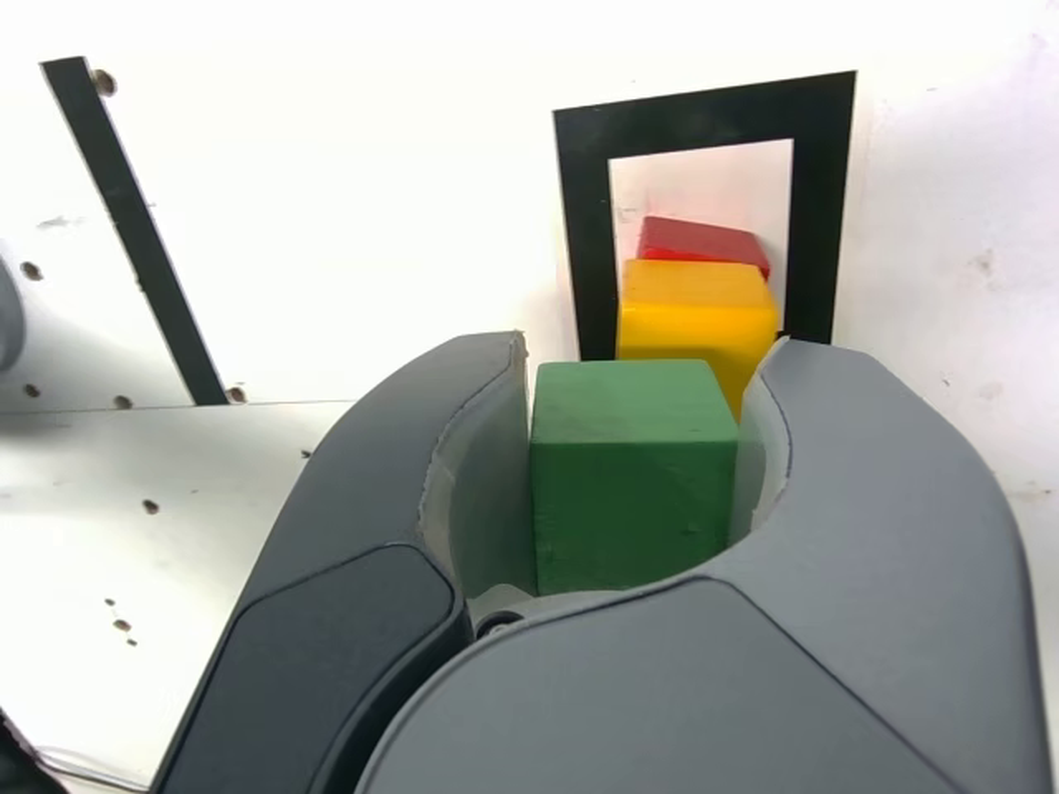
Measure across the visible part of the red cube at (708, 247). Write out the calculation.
Real size ≈ 4.2 cm
Opposite edges: (641, 235), (768, 258)
Apparent size = sqrt((768 - 641)^2 + (258 - 235)^2) = 129 px
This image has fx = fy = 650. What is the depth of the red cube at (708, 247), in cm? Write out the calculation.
Distance = focal length * real size / apparent size = 650 * 4.2 / 129 = 21.2 cm
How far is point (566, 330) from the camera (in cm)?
26.1
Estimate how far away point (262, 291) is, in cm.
27.5
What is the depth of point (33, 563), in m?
0.39
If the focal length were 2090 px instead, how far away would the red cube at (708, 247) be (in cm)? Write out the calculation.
Distance = focal length * real size / apparent size = 2090 * 4.2 / 129 = 68.0 cm
